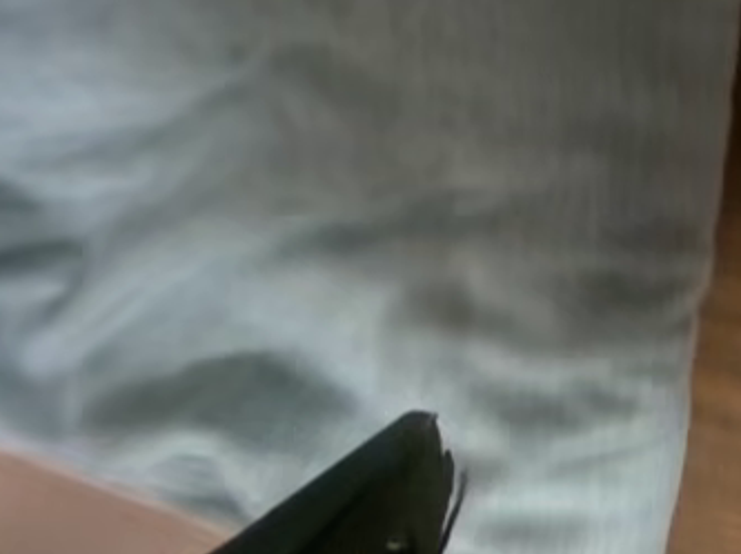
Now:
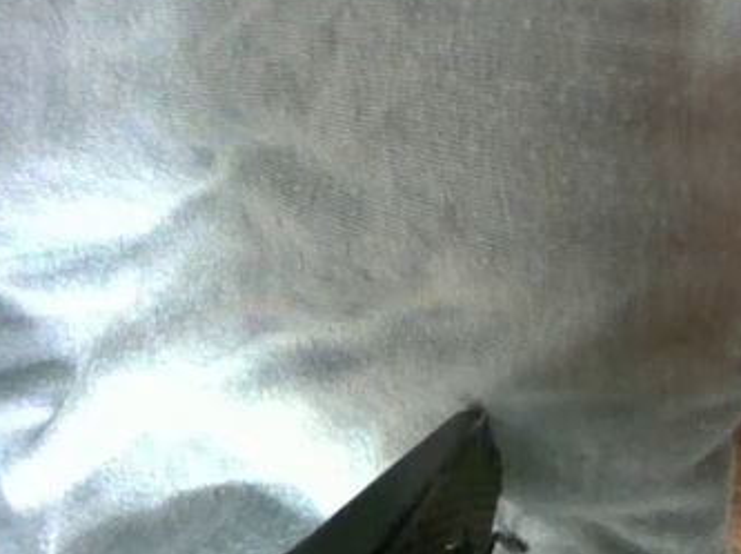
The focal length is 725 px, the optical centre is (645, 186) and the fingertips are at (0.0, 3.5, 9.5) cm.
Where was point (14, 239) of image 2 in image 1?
[27, 125]
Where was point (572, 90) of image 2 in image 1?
[587, 12]
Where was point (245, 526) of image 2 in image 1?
[261, 388]
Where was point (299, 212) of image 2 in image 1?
[331, 104]
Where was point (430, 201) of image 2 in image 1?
[459, 99]
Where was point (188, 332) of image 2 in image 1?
[207, 214]
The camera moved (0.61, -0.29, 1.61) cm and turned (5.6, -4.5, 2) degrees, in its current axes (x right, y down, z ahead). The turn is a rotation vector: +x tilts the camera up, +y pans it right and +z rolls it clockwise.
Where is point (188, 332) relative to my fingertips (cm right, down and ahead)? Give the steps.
In image 1: (207, 214)
Lens distortion: small
With the camera's turn undone = (207, 214) rotated by (-5.6, 4.5, -2) degrees = (280, 297)
Disparity in x = 280 - 188 = 92 px
Pixels from centre = 280 - 645 = -365 px
Depth = (focal length × move right - pixels from centre × move ahead) / disparity = (725 × 0.61 - (-365) × 1.61) / 92 = (442.25 - (-587.65)) / 92 = 1029.9 / 92 = 11.2 cm
Right of the camera = (x - centre x) × depth / focal length = (188 - 645) × 11.2 / 725 = -7.1 cm
Down from the camera = (y - centre y) × depth / focal length = (332 - 186) × 11.2 / 725 = 2.3 cm
From the fingertips = (right, down, depth) - fingertips = (-7.1, 2.3, 11.2) - (0.0, 3.5, 9.5) = (-7.1, -1.2, 1.7) cm
If I closed now, would that point be between the fingertips? no
